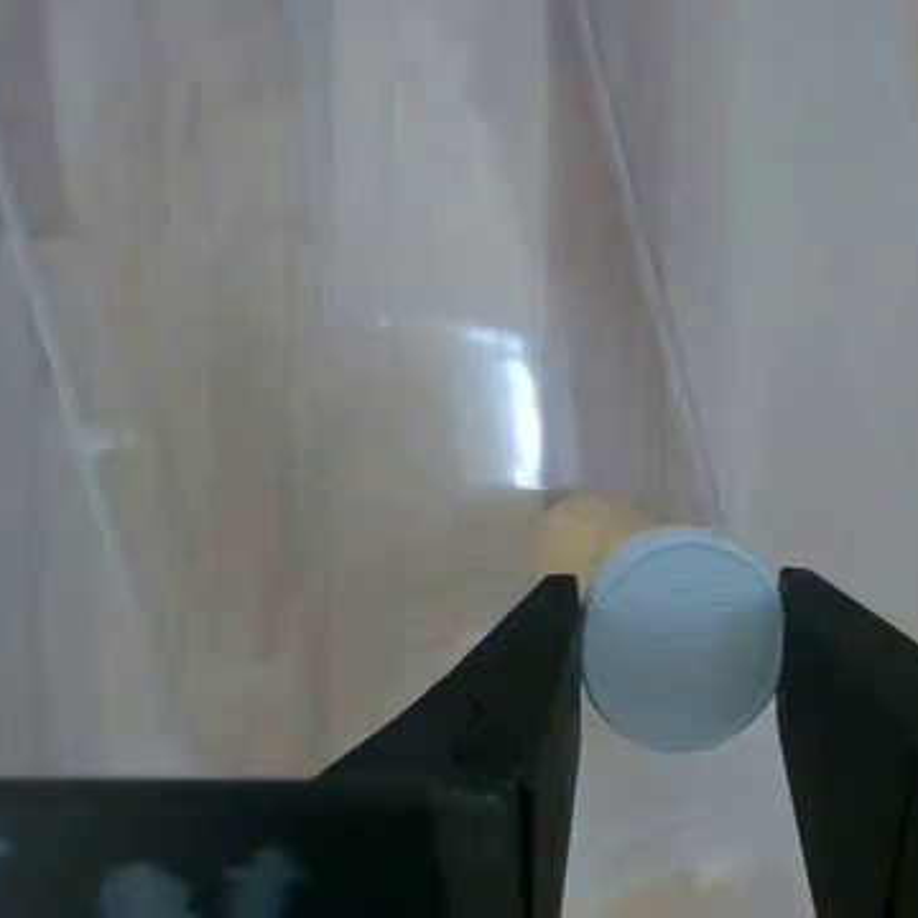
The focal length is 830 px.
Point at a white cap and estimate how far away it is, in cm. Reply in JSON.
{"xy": [682, 626], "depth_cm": 9.6}
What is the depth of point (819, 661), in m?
0.080
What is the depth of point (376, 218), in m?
0.168
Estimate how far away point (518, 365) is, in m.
0.174
